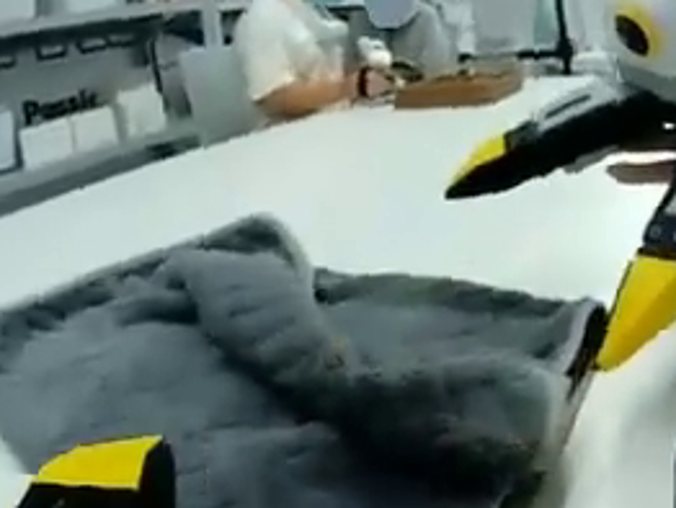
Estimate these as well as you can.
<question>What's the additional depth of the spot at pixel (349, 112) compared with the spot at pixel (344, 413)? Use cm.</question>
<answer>126.5 centimetres</answer>
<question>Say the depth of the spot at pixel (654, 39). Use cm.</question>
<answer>19.8 centimetres</answer>
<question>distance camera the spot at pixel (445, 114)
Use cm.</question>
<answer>113.2 centimetres</answer>
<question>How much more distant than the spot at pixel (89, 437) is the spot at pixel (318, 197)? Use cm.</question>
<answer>40.5 centimetres</answer>
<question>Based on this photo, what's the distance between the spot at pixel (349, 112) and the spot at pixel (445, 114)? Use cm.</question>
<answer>39.6 centimetres</answer>
